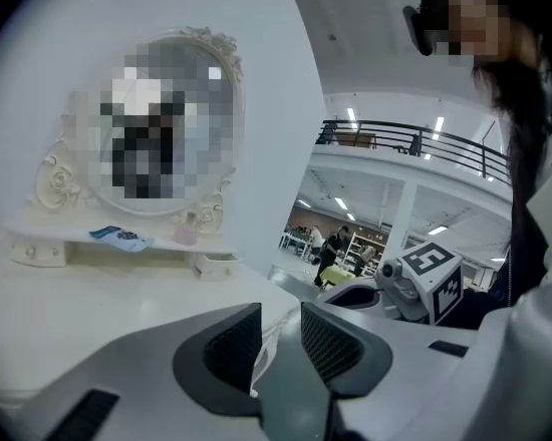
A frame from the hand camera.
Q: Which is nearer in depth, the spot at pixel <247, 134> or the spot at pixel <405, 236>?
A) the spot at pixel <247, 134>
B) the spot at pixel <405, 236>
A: A)
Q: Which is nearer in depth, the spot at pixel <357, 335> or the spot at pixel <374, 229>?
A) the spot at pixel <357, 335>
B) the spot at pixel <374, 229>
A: A)
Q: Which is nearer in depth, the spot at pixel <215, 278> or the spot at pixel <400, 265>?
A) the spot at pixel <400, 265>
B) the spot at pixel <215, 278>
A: A)
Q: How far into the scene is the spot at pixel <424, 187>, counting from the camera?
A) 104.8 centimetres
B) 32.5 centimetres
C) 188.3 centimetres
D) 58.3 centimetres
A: C)
